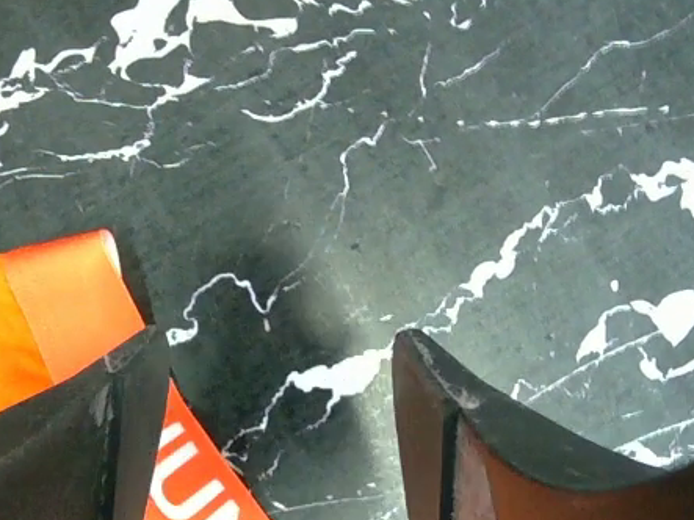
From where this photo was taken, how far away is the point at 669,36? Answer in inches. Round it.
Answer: 9 in.
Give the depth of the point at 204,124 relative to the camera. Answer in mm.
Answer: 208 mm.
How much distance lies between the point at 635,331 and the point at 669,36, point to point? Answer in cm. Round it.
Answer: 10 cm.
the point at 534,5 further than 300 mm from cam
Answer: No.
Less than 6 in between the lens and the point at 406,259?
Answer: No.
